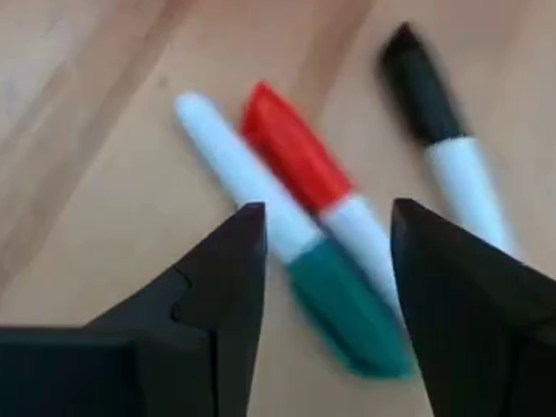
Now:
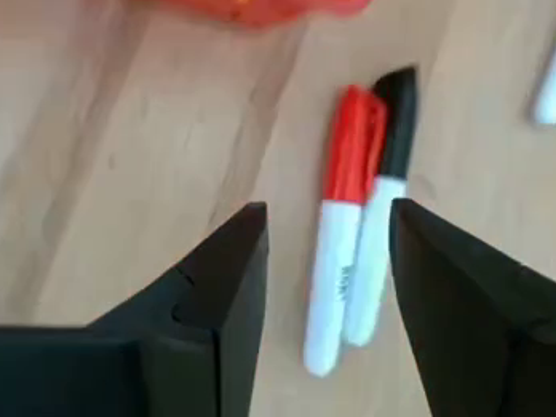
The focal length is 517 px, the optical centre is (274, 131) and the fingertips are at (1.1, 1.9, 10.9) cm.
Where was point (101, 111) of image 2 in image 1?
[161, 33]
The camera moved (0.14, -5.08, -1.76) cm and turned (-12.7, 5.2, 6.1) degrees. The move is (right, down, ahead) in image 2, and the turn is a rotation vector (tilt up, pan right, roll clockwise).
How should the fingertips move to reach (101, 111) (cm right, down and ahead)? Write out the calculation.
In image 1: (161, 33)
Lens distortion: small
With the camera's turn undone = (161, 33) rotated by (12.7, -5.2, -6.1) degrees = (84, -80)
Disparity in y = -80 - 111 = -191 px
Pixels from centre = -80 - 131 = -211 px
Depth = (focal length * move down - pixels from centre * move ahead) / disparity = (517 * (-5.08) - (-211) * (-1.76)) / (-191) = (-2626.36 - 371.36) / (-191) = -2997.72 / (-191) = 15.7 cm
Right of the camera = (x - centre x) * depth / focal length = (101 - 274) * 15.7 / 517 = -5.3 cm
Down from the camera = (y - centre y) * depth / focal length = (111 - 131) * 15.7 / 517 = -0.6 cm
Offset = (right, down, depth) - fingertips = (-5.3, -0.6, 15.7) - (1.1, 1.9, 10.9) = (-6.4, -2.5, 4.8) cm
Would the fingertips close on that exact spot? no
